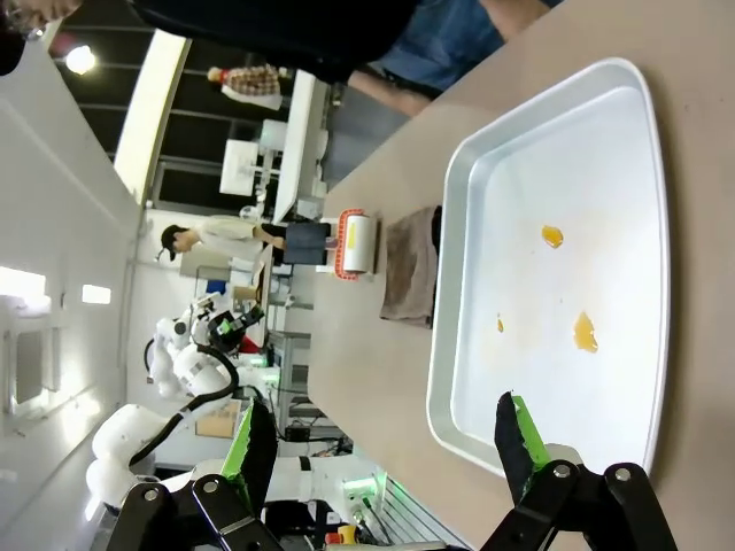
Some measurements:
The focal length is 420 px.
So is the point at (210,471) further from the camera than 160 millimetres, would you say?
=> no
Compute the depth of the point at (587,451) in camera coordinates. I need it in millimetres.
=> Estimated at 314 millimetres.
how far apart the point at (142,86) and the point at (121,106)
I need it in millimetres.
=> Around 395 millimetres.
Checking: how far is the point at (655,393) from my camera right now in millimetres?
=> Maybe 249 millimetres.
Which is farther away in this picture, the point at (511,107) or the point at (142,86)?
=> the point at (142,86)
